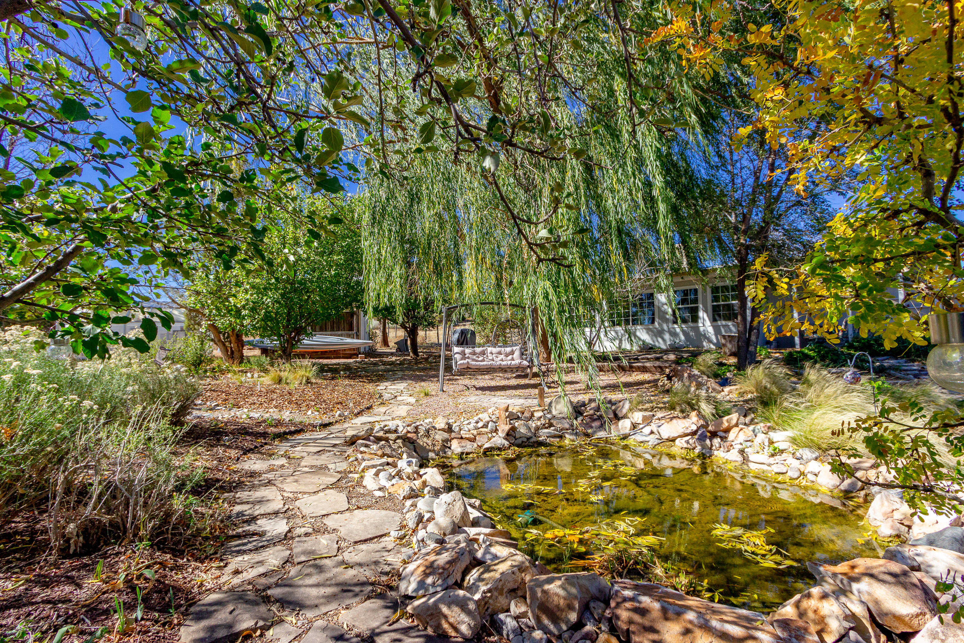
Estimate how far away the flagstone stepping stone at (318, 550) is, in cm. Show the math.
Opposite edges: (292, 550), (338, 545)
Real span: about 21.0 cm
Apparent span = sqrt((338 - 292)^2 + (550 - 545)^2) = 46 px
Focal length: about 450 px
Depth = focal length * real span / apparent span = 450 * 21.0 / 46 = 205.4 cm
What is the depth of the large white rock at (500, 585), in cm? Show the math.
Opposite edges: (466, 592), (531, 560)
Real span: about 29.5 cm
Apparent span = sqrt((531 - 466)^2 + (592 - 560)^2) = 72 px
Depth = focal length * real span / apparent span = 450 * 29.5 / 72 = 184.4 cm
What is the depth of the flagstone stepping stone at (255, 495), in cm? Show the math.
Opposite edges: (235, 497), (279, 492)
Real span: about 26.6 cm
Apparent span = sqrt((279 - 235)^2 + (497 - 492)^2) = 44 px
Depth = focal length * real span / apparent span = 450 * 26.6 / 44 = 272.0 cm
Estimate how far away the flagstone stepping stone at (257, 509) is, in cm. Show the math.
Opposite edges: (230, 514), (283, 507)
Real span: about 28.9 cm
Apparent span = sqrt((283 - 230)^2 + (514 - 507)^2) = 53 px
Depth = focal length * real span / apparent span = 450 * 28.9 / 53 = 245.4 cm
